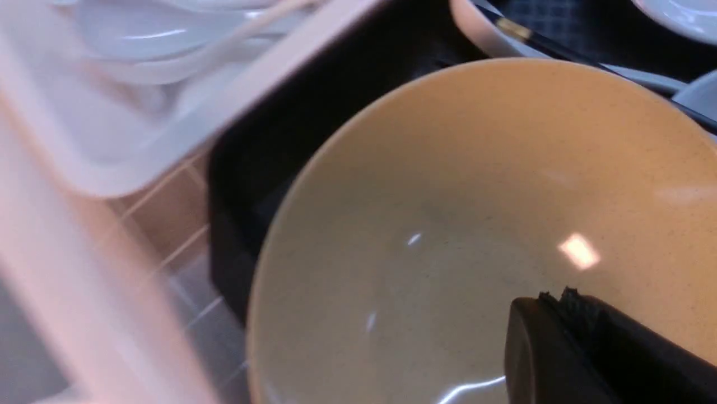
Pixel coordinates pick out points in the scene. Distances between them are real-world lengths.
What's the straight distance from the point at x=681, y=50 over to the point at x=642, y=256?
around 16 centimeters
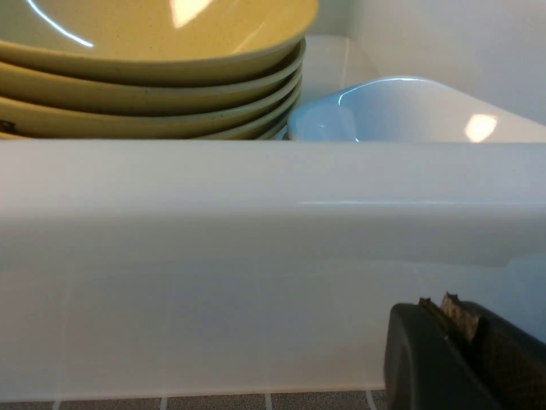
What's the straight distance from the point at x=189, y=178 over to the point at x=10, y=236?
around 5 centimeters
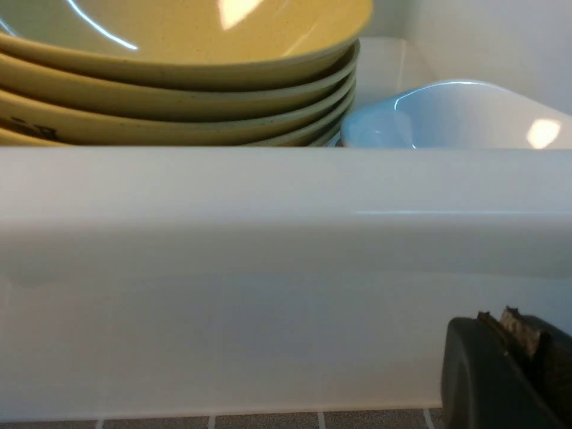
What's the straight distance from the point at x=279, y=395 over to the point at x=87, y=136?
around 13 centimeters
